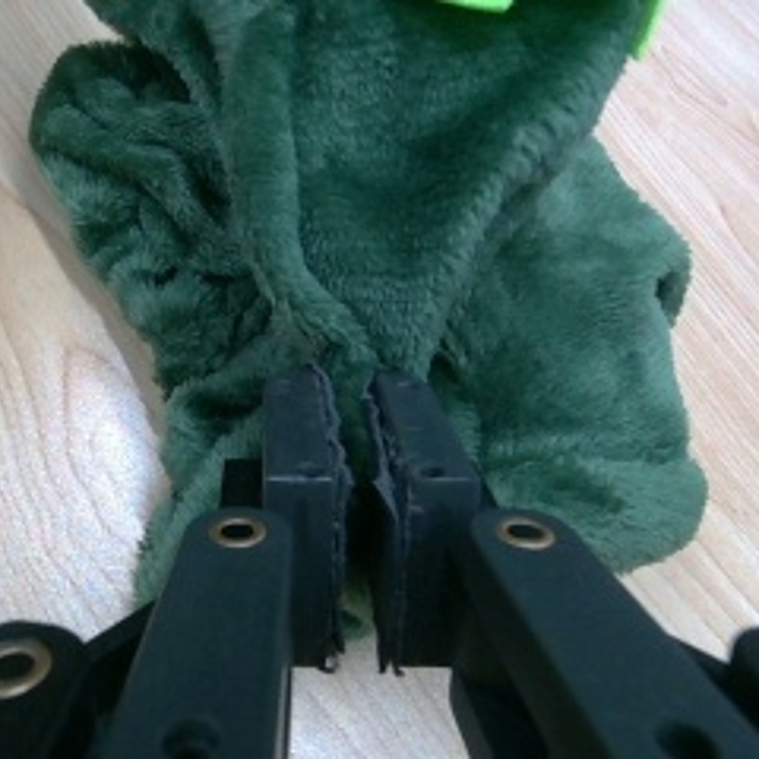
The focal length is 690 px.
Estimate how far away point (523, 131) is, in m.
0.098
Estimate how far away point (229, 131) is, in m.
0.108
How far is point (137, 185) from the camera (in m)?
0.160
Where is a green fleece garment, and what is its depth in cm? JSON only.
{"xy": [352, 203], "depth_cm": 10.9}
